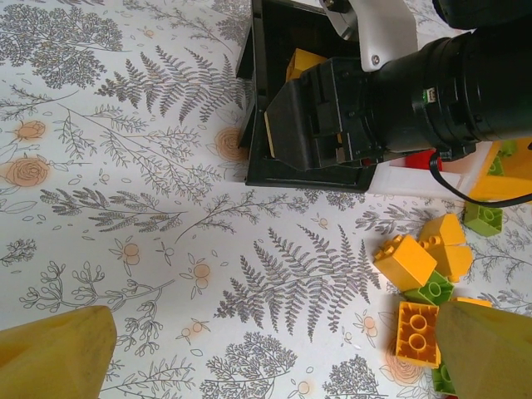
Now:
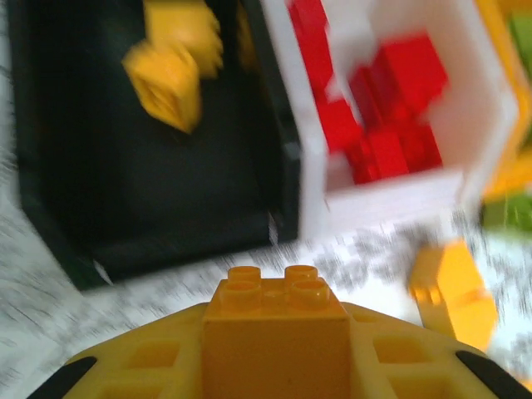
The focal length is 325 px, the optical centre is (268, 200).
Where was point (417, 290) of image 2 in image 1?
[424, 241]
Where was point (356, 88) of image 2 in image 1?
hidden
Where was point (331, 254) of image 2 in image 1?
[374, 211]
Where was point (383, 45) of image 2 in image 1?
hidden
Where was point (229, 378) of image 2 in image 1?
moved
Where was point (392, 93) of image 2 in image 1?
hidden
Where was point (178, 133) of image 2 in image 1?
hidden
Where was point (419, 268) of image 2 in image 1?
[426, 231]
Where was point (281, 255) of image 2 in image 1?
[345, 203]
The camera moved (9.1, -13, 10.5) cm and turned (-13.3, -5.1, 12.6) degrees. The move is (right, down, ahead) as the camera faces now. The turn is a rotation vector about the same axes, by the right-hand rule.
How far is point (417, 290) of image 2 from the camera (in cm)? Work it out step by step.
Same point in image 1: (424, 241)
Lens distortion: small
With the camera's turn undone = (424, 241) rotated by (13.3, 5.1, -12.6) degrees = (460, 125)
Parallax in y = 125 - 290 = -165 px
Pixels from centre = 125 - 200 = -75 px
Depth = (focal length · move down - pixels from centre · move ahead) / parallax = (325 · (-13) - (-75) · 10.5) / (-165) = (-4225 - (-787.5)) / (-165) = -3437.5 / (-165) = 20.8 cm
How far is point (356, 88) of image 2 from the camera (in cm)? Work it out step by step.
Same point in image 1: hidden, so can't triangulate
Depth ≈ 23.3 cm
